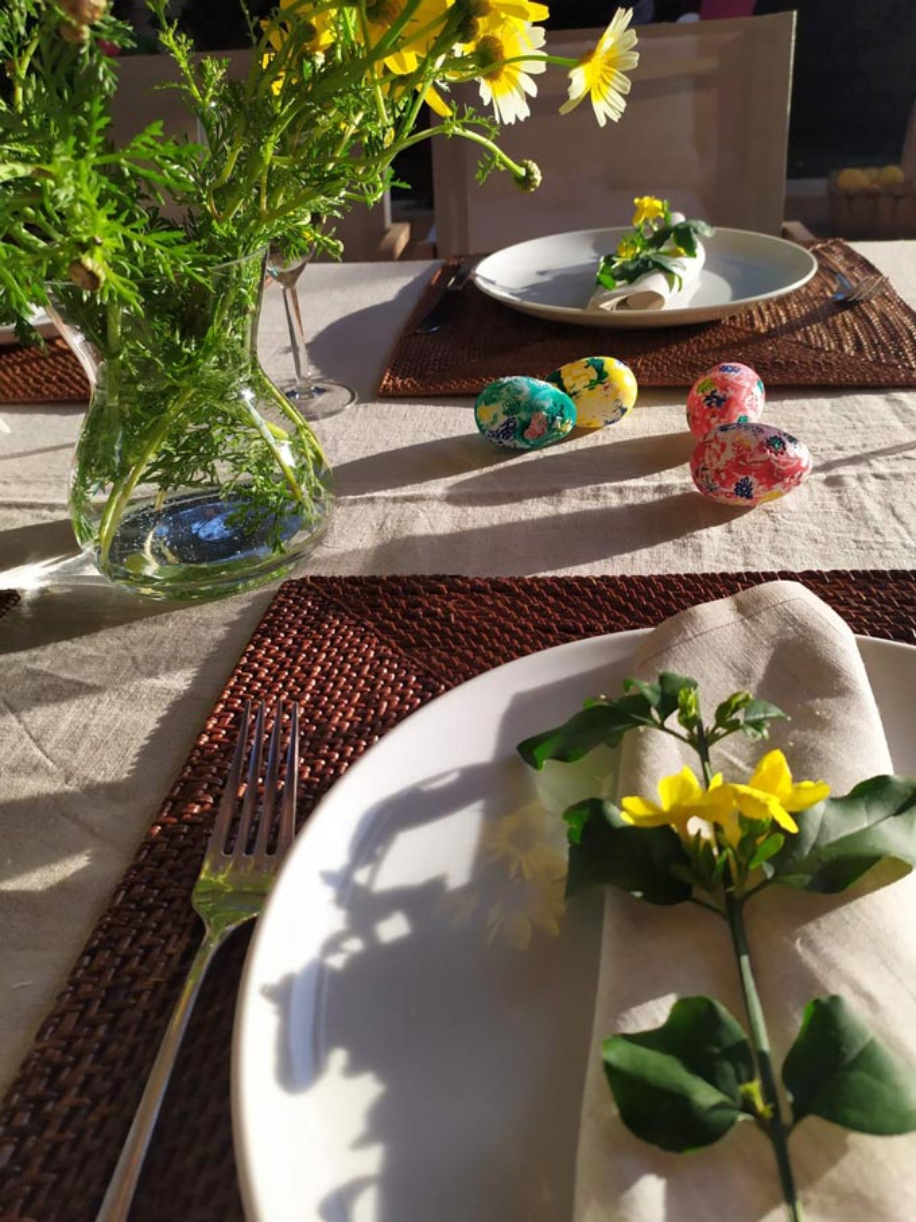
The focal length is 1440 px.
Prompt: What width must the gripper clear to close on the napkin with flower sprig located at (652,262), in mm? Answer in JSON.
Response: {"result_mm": 89}

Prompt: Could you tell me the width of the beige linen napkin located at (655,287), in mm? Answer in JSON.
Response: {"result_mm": 88}

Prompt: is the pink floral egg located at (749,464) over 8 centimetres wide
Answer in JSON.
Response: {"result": false}

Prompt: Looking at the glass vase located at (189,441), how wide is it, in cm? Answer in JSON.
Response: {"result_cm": 11.9}

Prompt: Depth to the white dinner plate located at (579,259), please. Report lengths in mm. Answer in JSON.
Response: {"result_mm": 1154}

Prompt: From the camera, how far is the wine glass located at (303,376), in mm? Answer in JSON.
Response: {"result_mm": 980}

